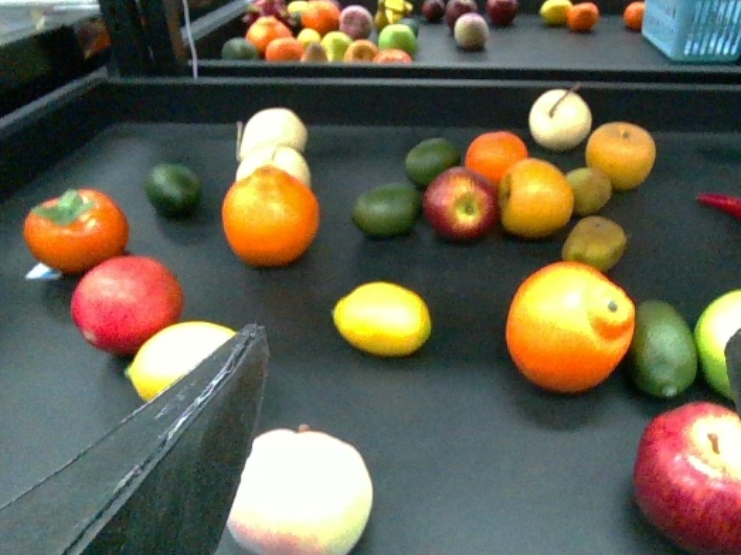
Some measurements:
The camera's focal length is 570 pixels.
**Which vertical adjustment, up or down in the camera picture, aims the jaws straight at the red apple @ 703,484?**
Down.

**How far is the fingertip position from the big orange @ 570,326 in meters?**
0.33 metres.

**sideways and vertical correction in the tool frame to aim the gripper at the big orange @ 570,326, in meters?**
Right 0.08 metres; down 0.20 metres.

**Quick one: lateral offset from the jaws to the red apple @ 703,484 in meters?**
Right 0.13 metres.

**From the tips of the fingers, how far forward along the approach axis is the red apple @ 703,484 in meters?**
0.12 metres.

